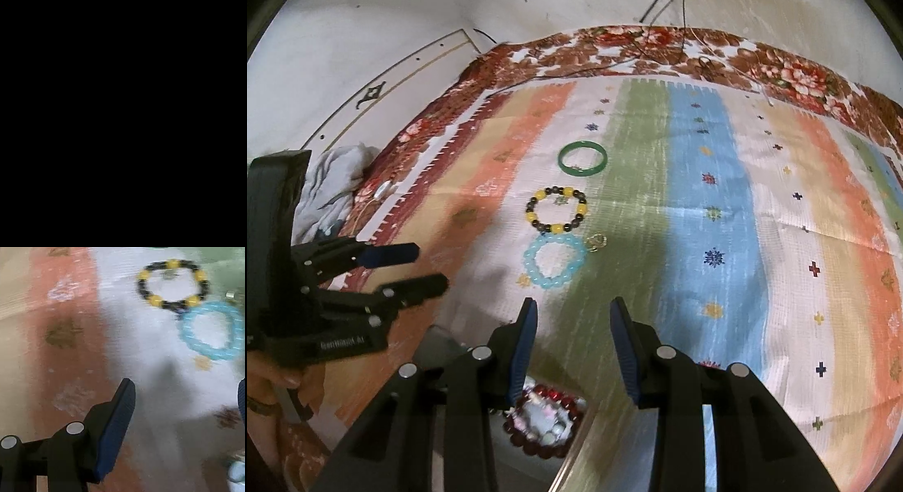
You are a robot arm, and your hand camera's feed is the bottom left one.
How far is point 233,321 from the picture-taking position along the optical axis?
226 mm

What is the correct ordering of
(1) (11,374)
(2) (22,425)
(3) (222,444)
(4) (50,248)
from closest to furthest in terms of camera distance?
(3) (222,444) → (2) (22,425) → (1) (11,374) → (4) (50,248)

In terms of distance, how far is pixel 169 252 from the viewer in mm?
270

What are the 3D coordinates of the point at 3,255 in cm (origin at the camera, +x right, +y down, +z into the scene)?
(-20.7, -16.7, 32.0)

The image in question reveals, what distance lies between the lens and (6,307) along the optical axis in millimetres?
279

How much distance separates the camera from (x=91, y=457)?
0.078 metres

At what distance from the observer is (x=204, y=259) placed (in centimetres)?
26.0

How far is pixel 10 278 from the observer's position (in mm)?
298

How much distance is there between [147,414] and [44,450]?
0.135 metres

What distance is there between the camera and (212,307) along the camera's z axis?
0.236 meters

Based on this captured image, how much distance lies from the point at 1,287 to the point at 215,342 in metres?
0.293

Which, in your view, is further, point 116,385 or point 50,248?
point 50,248

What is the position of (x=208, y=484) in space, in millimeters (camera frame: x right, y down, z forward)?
(66, 102, 178)

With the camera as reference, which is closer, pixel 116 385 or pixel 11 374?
pixel 116 385

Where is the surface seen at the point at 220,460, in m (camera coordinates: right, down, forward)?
(0.079, 0.083, 0.183)

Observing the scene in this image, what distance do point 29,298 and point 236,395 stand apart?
26.2cm

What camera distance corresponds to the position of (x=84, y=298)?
262 mm

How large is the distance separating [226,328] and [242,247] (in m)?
0.138

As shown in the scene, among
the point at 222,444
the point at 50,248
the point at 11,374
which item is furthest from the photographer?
the point at 50,248

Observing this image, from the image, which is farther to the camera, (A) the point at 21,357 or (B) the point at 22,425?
(A) the point at 21,357

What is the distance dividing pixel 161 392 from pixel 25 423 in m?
0.139

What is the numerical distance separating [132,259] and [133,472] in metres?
0.239

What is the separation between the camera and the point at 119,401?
4.10 inches
